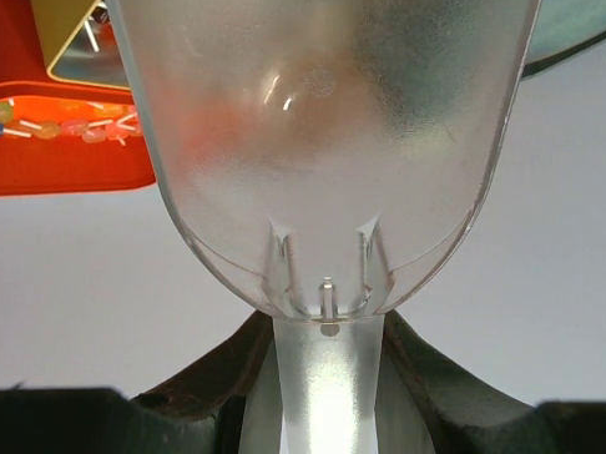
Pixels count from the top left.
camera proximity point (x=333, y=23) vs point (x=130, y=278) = point (x=333, y=23)
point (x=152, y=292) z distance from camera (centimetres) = 70.2
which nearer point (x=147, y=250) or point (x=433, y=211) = point (x=433, y=211)
